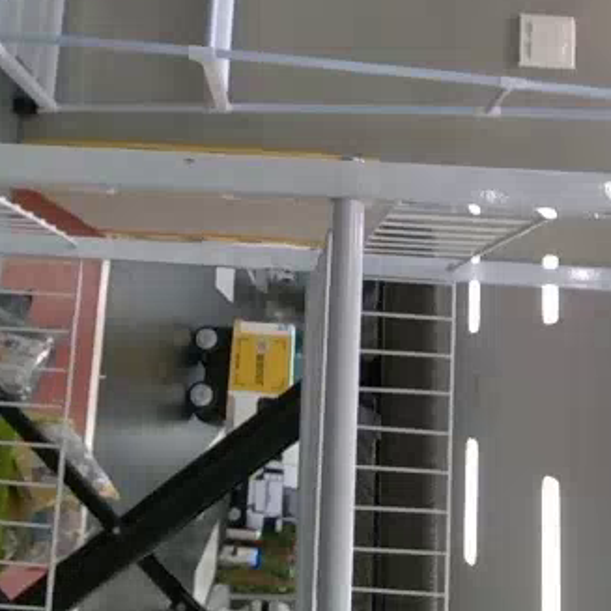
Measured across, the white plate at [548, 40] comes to 12cm.
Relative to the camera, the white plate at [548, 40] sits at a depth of 159cm.
